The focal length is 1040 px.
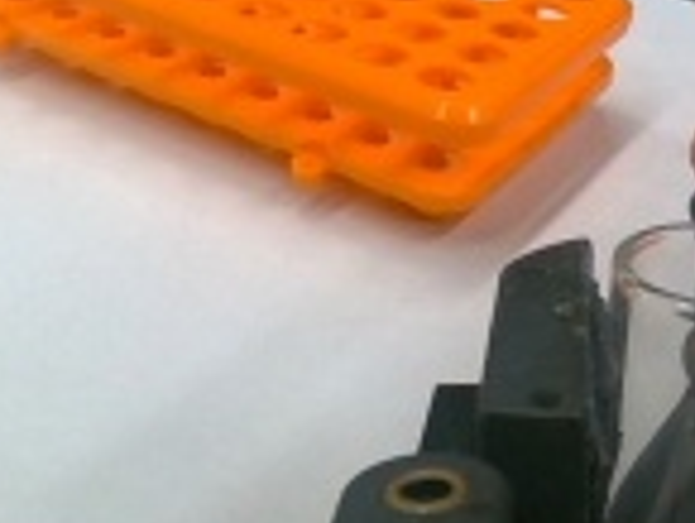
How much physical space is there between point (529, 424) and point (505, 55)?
0.880 feet

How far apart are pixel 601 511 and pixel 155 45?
331mm

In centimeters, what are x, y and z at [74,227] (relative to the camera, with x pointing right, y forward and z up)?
(-7.9, 33.5, 0.9)

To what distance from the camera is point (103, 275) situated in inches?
12.49

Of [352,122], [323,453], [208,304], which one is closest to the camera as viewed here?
[323,453]

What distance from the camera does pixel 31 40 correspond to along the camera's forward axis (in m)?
0.399

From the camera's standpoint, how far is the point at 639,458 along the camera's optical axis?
8.4 cm

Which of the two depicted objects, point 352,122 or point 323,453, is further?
point 352,122

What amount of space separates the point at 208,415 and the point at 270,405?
0.015 meters

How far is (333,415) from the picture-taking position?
27.3 cm

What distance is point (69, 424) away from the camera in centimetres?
27.1

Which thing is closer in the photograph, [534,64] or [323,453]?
[323,453]

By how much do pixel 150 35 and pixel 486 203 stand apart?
0.434ft

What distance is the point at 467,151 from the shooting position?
13.08 inches

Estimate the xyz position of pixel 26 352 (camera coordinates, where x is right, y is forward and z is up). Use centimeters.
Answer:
(-8.1, 29.1, -2.4)

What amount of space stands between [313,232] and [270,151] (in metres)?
0.046

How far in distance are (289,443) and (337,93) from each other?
11.1 cm

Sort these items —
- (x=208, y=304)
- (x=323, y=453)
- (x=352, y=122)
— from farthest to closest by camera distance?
(x=352, y=122) → (x=208, y=304) → (x=323, y=453)

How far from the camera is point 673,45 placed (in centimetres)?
44.9

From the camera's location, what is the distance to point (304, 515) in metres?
0.247

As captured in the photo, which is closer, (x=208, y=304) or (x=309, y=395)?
(x=309, y=395)

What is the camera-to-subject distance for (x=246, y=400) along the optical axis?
277 millimetres

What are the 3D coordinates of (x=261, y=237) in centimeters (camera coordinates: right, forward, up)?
(-2.4, 33.2, 0.7)
